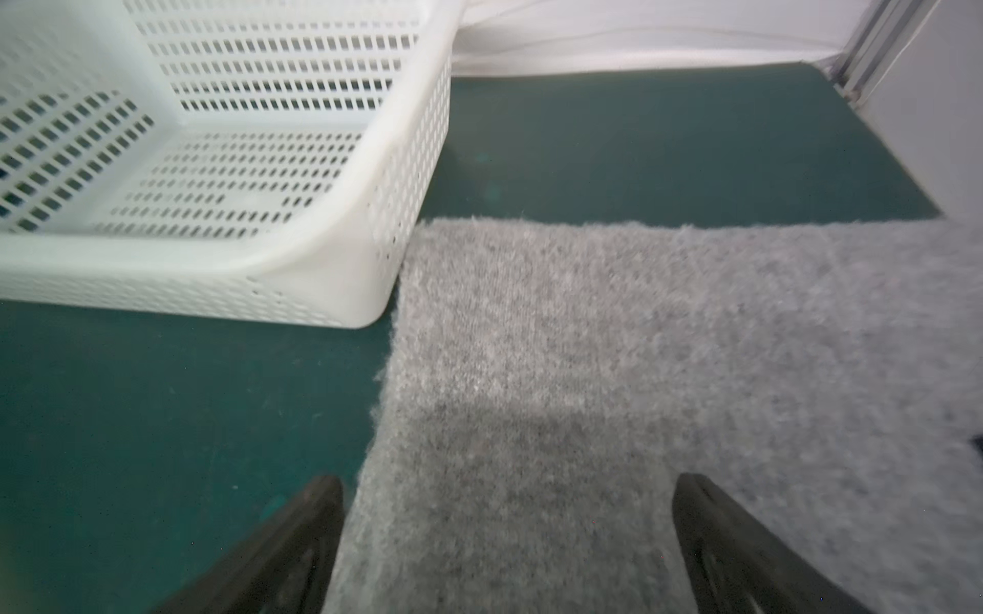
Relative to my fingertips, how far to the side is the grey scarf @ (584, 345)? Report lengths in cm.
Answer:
I'd say 3.8cm right.
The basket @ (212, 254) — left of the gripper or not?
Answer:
Yep
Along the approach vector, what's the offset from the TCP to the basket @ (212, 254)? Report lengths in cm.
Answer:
Roughly 4.9cm ahead of the tips.
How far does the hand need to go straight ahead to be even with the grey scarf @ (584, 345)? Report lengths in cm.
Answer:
Looks like 7.6cm.
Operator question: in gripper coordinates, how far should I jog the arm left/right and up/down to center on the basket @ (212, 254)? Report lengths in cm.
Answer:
Move 10.0cm left and 5.0cm up.
